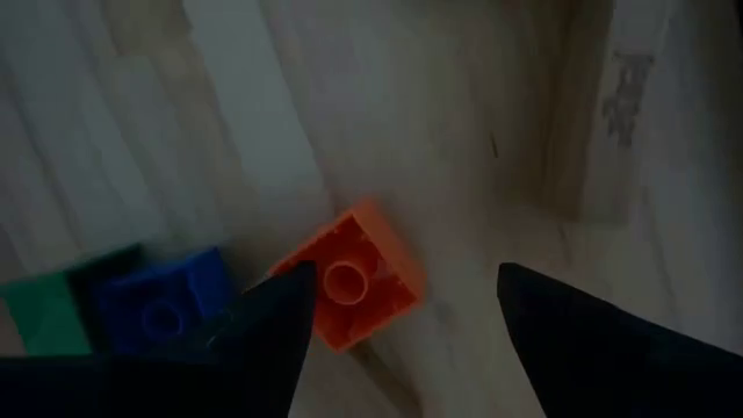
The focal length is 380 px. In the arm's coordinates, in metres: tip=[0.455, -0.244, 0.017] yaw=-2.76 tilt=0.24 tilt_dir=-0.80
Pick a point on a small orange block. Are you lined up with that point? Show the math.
Small orange block: pixel (369, 273)
Where the gripper would land: (411, 275)
Gap right in the picture ≈ -0.011 m
Gap up in the picture ≈ 0.003 m
Picture right, in the arm's axes = (cos(yaw), sin(yaw)) = (cos(-2.76), sin(-2.76)) = (-0.928, -0.372)
Picture up, in the arm's axes = (-sin(yaw), cos(yaw)) = (0.372, -0.928)
Move = gap right × picture right + gap up × picture up = -0.011 × (-0.928, -0.372) + 0.003 × (0.372, -0.928) = (0.011, 0.001) m
Target = tip + move = (0.455, -0.244) + (0.011, 0.001) = (0.466, -0.243) m
Length of the move = √(0.011² + 0.001²) = 0.011 m
Lined up (within 0.02 m)? 0.011 < 0.02, so yes
